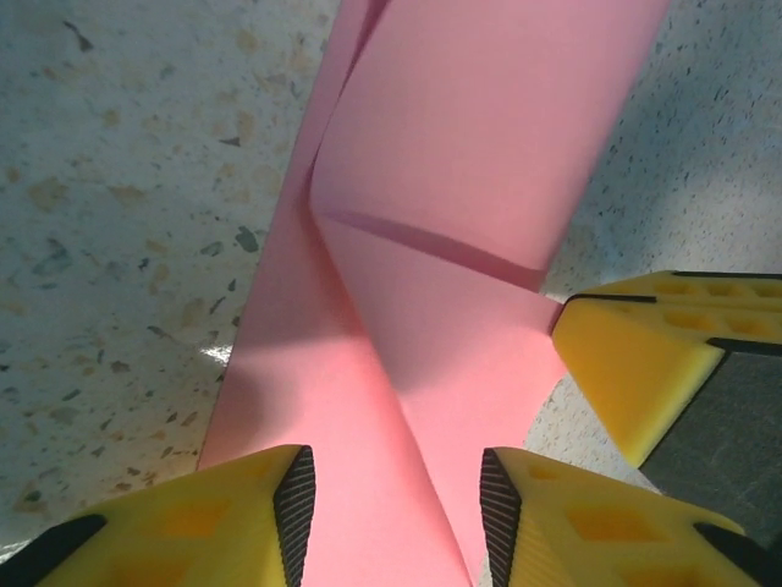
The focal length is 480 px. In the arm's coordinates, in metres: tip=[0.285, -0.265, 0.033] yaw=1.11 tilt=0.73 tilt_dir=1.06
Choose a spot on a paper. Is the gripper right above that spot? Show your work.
Paper: at (395, 351)
Spot straight below the gripper: (331, 407)
Offset right in the picture ≈ 0.018 m
Offset up in the picture ≈ 0.009 m
Picture right, in the arm's axes = (cos(yaw), sin(yaw)) = (cos(1.11), sin(1.11)) = (0.445, 0.896)
Picture up, in the arm's axes = (-sin(yaw), cos(yaw)) = (-0.896, 0.445)
Move = offset right · picture right + offset up · picture up = 0.018 · (0.445, 0.896) + 0.009 · (-0.896, 0.445) = (0.000, 0.020) m
New position = tip + move = (0.285, -0.265) + (0.000, 0.020) = (0.285, -0.245) m
Distance to move = √(0.000² + 0.020²) = 0.02000 m
Lined up (within 0.02 m)? 0.02000 ≥ 0.02, so no
